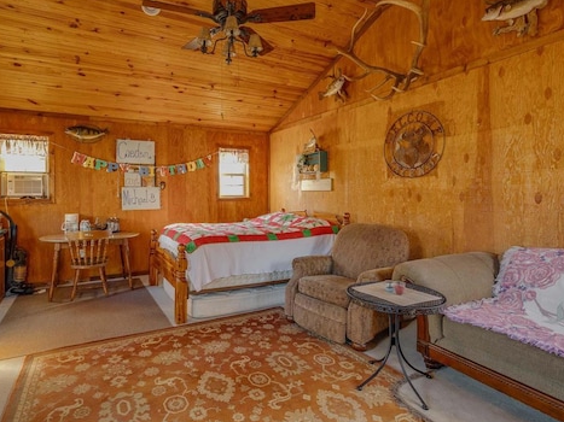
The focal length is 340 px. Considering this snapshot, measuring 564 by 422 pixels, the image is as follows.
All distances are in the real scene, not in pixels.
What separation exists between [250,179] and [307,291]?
127 inches

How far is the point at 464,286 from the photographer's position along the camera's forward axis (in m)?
2.56

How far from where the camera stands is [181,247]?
131 inches

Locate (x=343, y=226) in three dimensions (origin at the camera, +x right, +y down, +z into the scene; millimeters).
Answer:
(714, 174, 4201)

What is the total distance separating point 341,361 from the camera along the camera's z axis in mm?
2735

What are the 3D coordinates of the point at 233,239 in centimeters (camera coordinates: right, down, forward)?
(-52, 29, 357)

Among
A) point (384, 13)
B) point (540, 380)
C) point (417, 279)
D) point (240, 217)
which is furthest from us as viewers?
point (240, 217)

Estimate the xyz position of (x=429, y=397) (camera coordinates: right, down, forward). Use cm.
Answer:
(91, 117, 231)

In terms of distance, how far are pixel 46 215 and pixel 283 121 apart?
390 centimetres

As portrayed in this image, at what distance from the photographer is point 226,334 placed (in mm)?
3119

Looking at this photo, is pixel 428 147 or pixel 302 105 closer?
pixel 428 147

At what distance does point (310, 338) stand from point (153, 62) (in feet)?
11.6

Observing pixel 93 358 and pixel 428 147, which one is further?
pixel 428 147

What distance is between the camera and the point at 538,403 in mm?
1988

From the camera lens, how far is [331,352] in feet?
9.41

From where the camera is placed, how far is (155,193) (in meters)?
5.29

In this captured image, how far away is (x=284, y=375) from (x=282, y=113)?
4.24m

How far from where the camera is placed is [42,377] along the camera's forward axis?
2.31 m

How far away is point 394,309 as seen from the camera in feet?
6.98

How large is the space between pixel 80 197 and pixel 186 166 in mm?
1636

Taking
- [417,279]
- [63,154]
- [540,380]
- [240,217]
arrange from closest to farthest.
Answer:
[540,380], [417,279], [63,154], [240,217]

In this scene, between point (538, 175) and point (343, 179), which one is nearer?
point (538, 175)

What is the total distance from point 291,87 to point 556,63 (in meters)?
3.12
